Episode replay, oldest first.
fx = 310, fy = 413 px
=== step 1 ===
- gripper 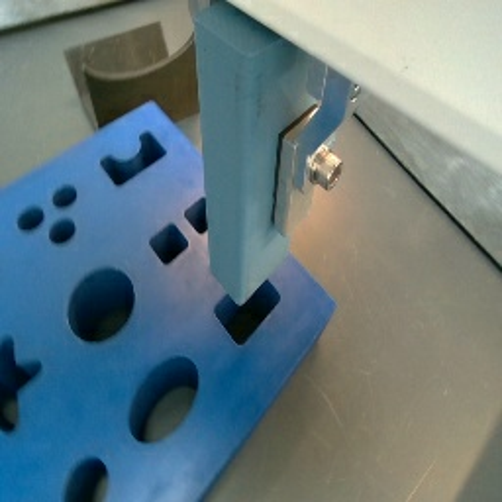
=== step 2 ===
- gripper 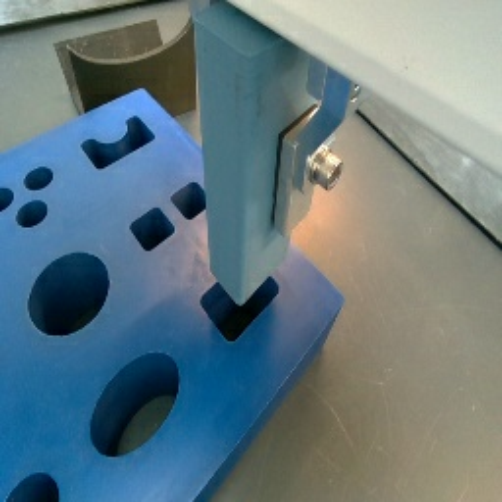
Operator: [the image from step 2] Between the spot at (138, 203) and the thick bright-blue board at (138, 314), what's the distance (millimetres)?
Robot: I get 68 millimeters.
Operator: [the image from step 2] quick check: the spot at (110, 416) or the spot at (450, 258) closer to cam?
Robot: The spot at (110, 416), by the look of it.
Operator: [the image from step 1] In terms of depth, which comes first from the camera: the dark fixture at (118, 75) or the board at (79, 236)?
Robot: Closer: the board
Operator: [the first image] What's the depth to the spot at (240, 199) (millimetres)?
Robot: Roughly 121 millimeters from the viewpoint.
